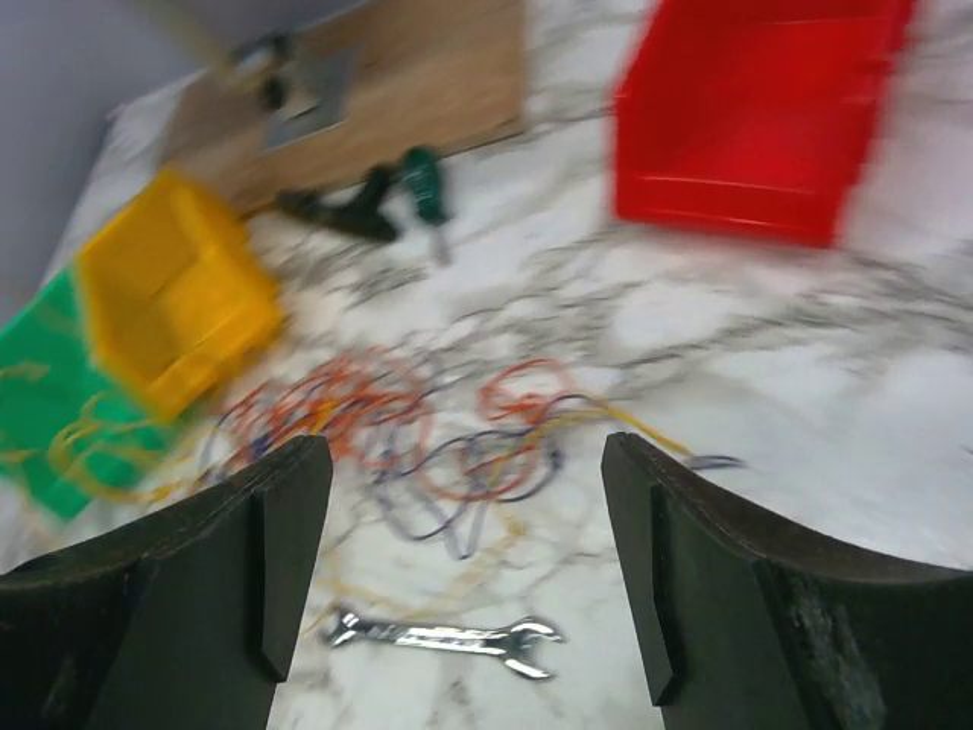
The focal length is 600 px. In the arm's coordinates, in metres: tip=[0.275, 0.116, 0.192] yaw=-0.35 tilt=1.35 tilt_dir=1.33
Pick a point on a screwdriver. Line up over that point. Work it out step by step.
Screwdriver: at (420, 174)
Going straight down, the gripper lands at: (637, 550)
Offset right in the picture ≈ -0.114 m
Offset up in the picture ≈ 0.264 m
Picture right, in the arm's axes = (cos(yaw), sin(yaw)) = (cos(-0.35), sin(-0.35)) = (0.939, -0.343)
Picture up, in the arm's axes = (-sin(yaw), cos(yaw)) = (0.343, 0.939)
Move = offset right × picture right + offset up × picture up = -0.114 × (0.939, -0.343) + 0.264 × (0.343, 0.939) = (-0.016, 0.287) m
Goal = tip + move = (0.275, 0.116) + (-0.016, 0.287) = (0.259, 0.403) m
Distance to move = √((-0.016)² + 0.287²) = 0.287 m
Lined up before moving (within 0.02 m)? 0.287 ≥ 0.02, so no
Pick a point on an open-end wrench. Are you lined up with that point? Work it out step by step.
Open-end wrench: at (511, 642)
Going straight down, the gripper lands at: (637, 550)
Offset right in the picture ≈ -0.069 m
Offset up in the picture ≈ -0.040 m
Picture right, in the arm's axes = (cos(yaw), sin(yaw)) = (cos(-0.35), sin(-0.35)) = (0.939, -0.343)
Picture up, in the arm's axes = (-sin(yaw), cos(yaw)) = (0.343, 0.939)
Move = offset right × picture right + offset up × picture up = -0.069 × (0.939, -0.343) + (-0.040) × (0.343, 0.939) = (-0.079, -0.014) m
Goal = tip + move = (0.275, 0.116) + (-0.079, -0.014) = (0.196, 0.102) m
Distance to move = √((-0.079)² + (-0.014)²) = 0.080 m
Lined up (within 0.02 m)? 0.080 ≥ 0.02, so no
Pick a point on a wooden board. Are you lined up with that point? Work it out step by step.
Wooden board: at (441, 69)
Going straight down, the gripper lands at: (637, 550)
Offset right in the picture ≈ -0.107 m
Offset up in the picture ≈ 0.385 m
Picture right, in the arm's axes = (cos(yaw), sin(yaw)) = (cos(-0.35), sin(-0.35)) = (0.939, -0.343)
Picture up, in the arm's axes = (-sin(yaw), cos(yaw)) = (0.343, 0.939)
Move = offset right × picture right + offset up × picture up = -0.107 × (0.939, -0.343) + 0.385 × (0.343, 0.939) = (0.032, 0.398) m
Goal = tip + move = (0.275, 0.116) + (0.032, 0.398) = (0.307, 0.514) m
Distance to move = √(0.032² + 0.398²) = 0.399 m
Lined up (within 0.02 m)? 0.399 ≥ 0.02, so no
